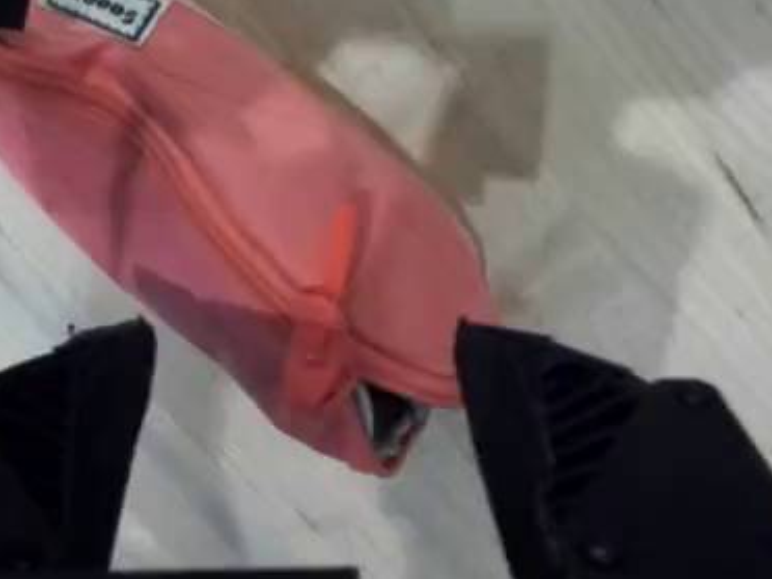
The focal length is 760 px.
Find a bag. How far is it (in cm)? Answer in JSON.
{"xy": [223, 189], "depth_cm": 20.4}
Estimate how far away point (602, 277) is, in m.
0.275
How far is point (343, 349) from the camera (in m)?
0.207
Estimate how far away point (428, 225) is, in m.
0.235
